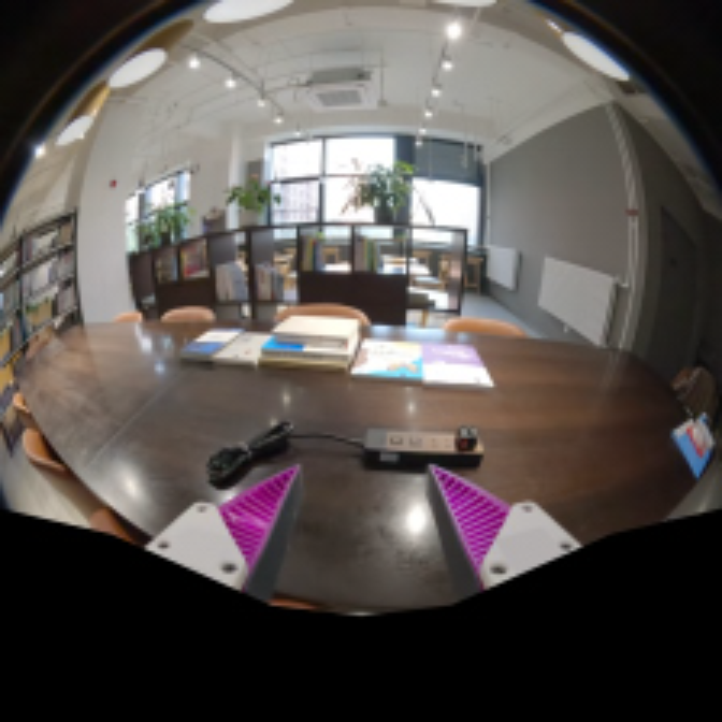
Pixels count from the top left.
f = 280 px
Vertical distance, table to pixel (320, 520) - 0.0 inches
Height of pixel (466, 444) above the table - 1.7 inches
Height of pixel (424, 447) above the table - 1.2 inches
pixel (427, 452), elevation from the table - 1.2 inches
